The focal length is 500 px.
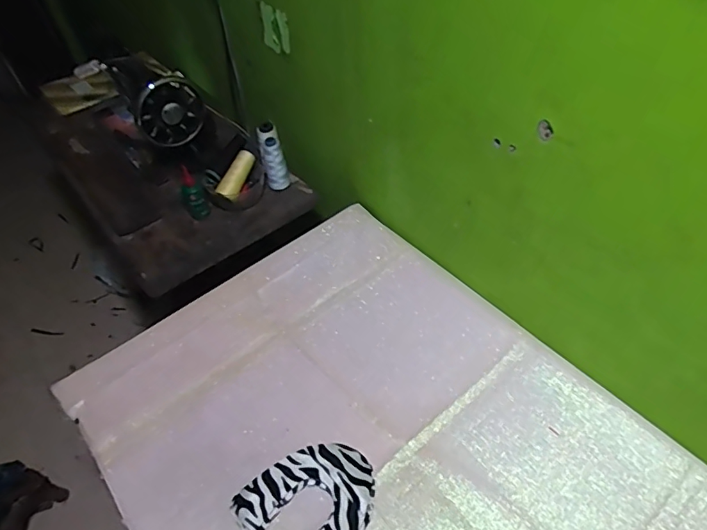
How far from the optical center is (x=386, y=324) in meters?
0.827

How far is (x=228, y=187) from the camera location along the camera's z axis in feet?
3.346

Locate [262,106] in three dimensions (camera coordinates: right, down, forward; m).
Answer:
(-0.216, -0.374, 1.177)

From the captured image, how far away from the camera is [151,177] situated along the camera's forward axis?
1115 mm

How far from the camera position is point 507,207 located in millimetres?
687

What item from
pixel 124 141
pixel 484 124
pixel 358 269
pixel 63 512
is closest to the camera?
pixel 484 124

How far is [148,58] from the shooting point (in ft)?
5.110

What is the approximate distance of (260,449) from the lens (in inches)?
27.14

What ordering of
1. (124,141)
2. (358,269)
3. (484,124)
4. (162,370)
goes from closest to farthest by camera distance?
(484,124)
(162,370)
(358,269)
(124,141)

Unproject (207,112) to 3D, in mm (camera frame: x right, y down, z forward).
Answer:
(-310, -323, 1059)

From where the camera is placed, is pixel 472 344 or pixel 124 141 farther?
pixel 124 141

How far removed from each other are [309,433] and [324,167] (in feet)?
1.787

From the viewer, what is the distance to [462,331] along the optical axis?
2.651 feet

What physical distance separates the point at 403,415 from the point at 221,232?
1.734ft

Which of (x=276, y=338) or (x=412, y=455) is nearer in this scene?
(x=412, y=455)

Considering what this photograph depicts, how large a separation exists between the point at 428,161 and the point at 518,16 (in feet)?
0.875

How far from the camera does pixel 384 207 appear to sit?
982 mm

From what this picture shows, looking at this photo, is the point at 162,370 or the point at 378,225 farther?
the point at 378,225

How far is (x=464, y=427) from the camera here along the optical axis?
2.270 feet

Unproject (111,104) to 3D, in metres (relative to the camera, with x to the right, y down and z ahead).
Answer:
(-0.655, -0.435, 1.348)

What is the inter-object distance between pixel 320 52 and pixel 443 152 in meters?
0.345

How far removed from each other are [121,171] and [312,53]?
1.806 ft

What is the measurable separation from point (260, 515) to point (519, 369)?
0.417 m
